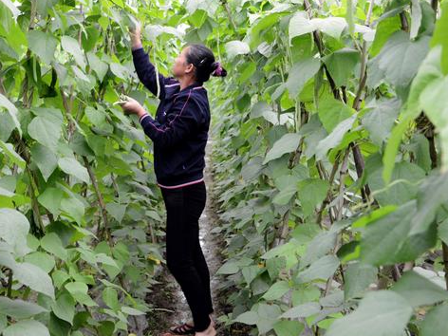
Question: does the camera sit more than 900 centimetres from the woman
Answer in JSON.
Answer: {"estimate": false}

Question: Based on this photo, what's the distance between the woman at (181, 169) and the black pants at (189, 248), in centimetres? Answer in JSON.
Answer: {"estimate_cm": 42}

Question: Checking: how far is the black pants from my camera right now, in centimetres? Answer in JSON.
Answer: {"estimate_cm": 357}

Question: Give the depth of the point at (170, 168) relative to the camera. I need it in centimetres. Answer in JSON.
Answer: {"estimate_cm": 355}

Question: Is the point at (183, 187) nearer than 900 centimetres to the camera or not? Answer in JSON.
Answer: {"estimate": true}

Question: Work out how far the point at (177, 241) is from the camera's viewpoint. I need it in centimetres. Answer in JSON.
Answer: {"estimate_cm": 356}

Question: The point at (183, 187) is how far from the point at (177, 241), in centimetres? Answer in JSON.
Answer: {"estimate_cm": 29}

